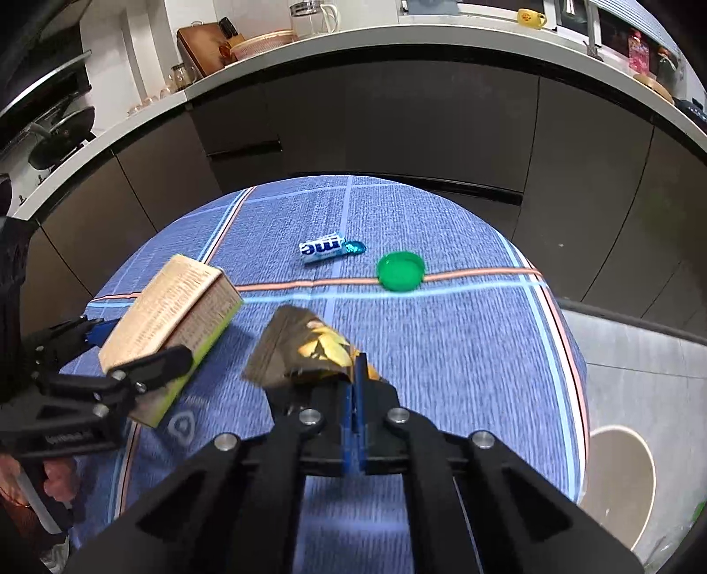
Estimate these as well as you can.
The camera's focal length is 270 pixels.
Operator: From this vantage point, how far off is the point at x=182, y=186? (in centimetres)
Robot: 75.2 centimetres
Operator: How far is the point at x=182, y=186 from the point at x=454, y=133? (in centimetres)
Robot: 85.8 centimetres
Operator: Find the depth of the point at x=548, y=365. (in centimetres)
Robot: 13.6 centimetres
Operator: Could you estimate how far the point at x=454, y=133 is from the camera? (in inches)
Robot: 20.2 inches
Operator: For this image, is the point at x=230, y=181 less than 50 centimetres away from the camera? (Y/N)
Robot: N
